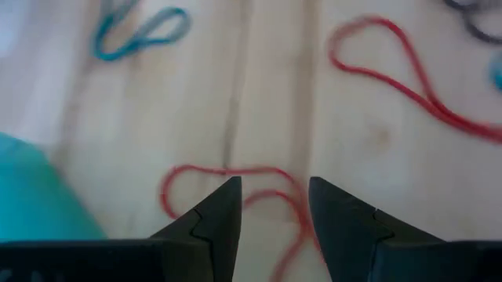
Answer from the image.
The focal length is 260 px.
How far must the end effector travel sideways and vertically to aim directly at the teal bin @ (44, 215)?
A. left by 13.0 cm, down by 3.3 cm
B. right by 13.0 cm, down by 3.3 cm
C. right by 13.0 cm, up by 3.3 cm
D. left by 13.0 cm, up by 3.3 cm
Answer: A.
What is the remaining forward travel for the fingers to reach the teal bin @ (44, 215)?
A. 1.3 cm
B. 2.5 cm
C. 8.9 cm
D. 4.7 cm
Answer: B.
